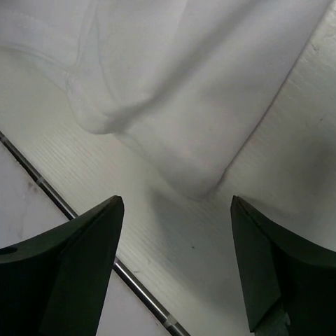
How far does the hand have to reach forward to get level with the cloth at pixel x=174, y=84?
1.9 inches
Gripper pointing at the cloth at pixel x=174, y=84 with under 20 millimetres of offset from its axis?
no
